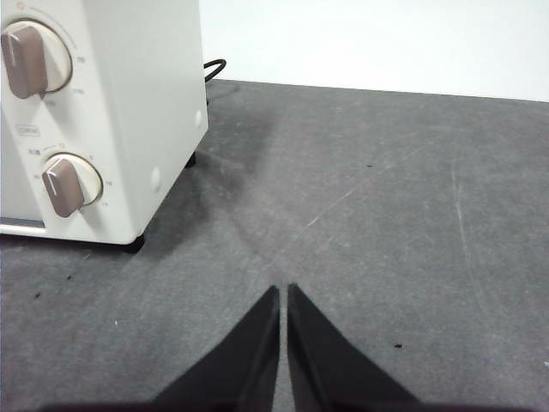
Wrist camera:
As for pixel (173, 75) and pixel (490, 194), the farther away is pixel (490, 194).
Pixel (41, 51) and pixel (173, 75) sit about 12.1 centimetres from each other.
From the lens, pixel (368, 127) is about 53.4 centimetres away.
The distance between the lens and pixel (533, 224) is 35.8 centimetres.
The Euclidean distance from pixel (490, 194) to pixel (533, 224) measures 5.3 centimetres.
